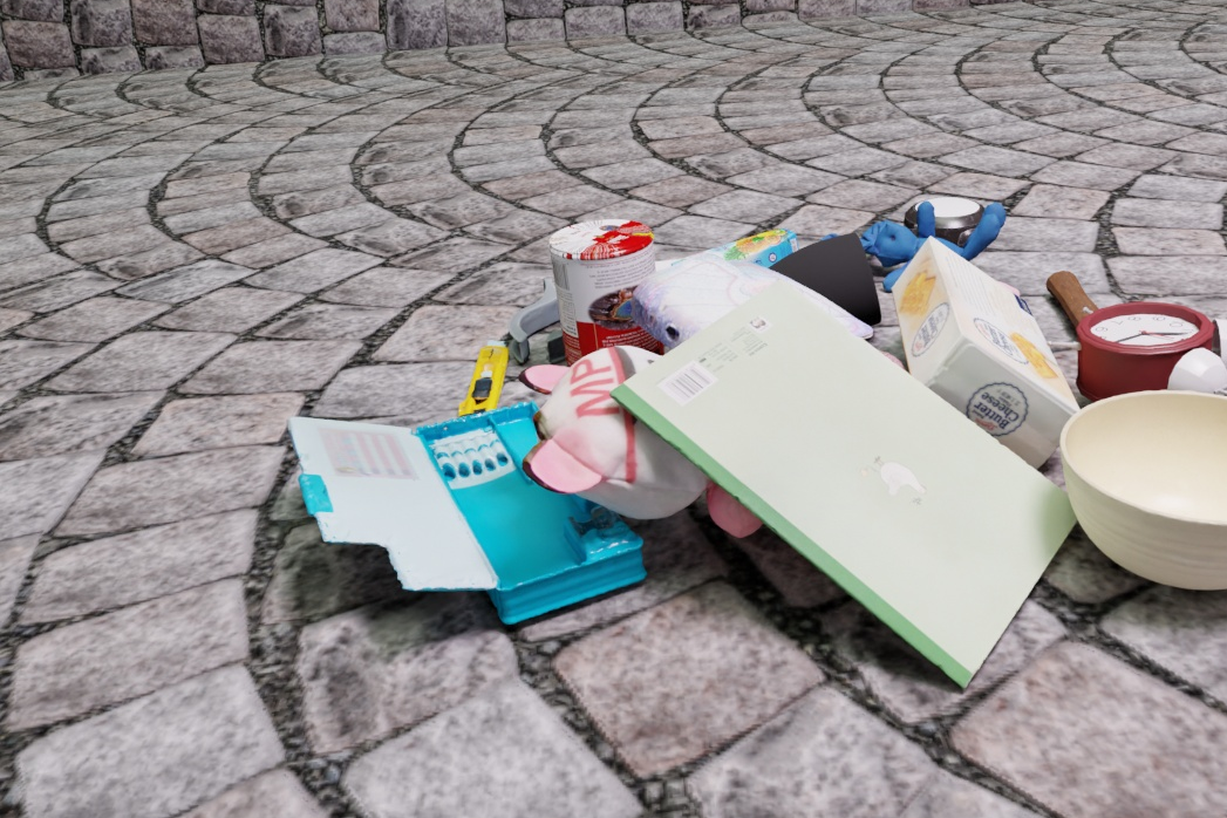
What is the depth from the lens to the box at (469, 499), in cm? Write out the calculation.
Edges: (326, 542), (626, 522)
Real size across the line of sight: about 19.4 cm
Apparent size = sqrt((626 - 326)^2 + (542 - 522)^2) = 301 px
Focal length: about 1080 px
Distance from the camera = focal length * real size / apparent size = 1080 * 19.4 / 301 = 69.6 cm
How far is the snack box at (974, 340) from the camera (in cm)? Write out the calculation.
Edges: (900, 276), (1078, 411)
Real size across the line of sight: about 16.6 cm
Apparent size = sqrt((1078 - 900)^2 + (411 - 276)^2) = 223 px
Distance from the camera = focal length * real size / apparent size = 1080 * 16.6 / 223 = 80.4 cm
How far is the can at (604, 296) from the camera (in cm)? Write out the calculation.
Edges: (599, 219), (614, 346)
Real size across the line of sight: about 10.7 cm
Apparent size = sqrt((614 - 599)^2 + (346 - 219)^2) = 128 px
Distance from the camera = focal length * real size / apparent size = 1080 * 10.7 / 128 = 90.3 cm
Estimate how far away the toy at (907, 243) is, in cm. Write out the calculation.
Edges: (867, 254), (999, 202)
Real size across the line of sight: about 14.0 cm
Apparent size = sqrt((999 - 867)^2 + (254 - 202)^2) = 142 px
Distance from the camera = focal length * real size / apparent size = 1080 * 14.0 / 142 = 106.5 cm
